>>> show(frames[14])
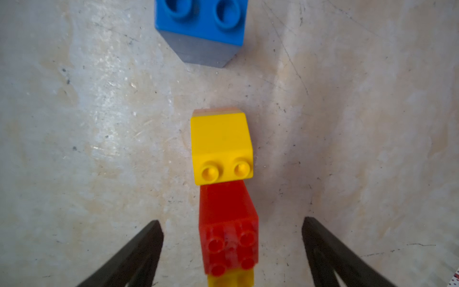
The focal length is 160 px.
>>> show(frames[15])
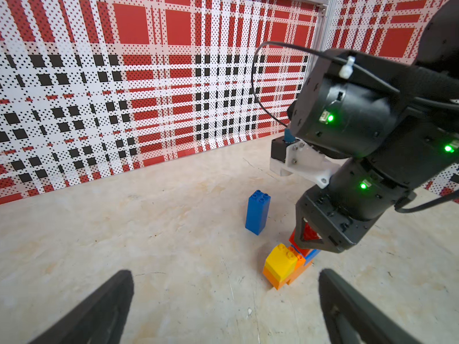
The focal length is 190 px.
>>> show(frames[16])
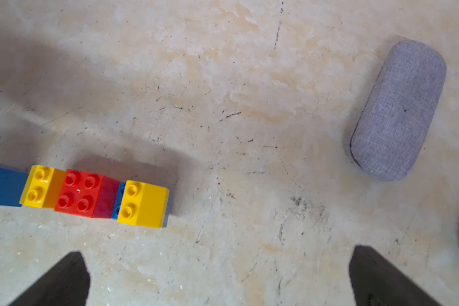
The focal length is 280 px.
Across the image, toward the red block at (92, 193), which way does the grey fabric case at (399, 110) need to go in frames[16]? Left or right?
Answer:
Left
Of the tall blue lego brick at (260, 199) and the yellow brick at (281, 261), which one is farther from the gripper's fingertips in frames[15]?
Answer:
The tall blue lego brick
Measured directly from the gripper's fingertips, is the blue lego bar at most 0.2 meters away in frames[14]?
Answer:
Yes
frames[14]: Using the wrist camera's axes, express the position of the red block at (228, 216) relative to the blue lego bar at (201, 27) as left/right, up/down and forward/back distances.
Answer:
0.010 meters right, 0.077 meters down, 0.024 meters forward
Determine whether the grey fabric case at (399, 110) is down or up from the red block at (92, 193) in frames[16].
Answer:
Up
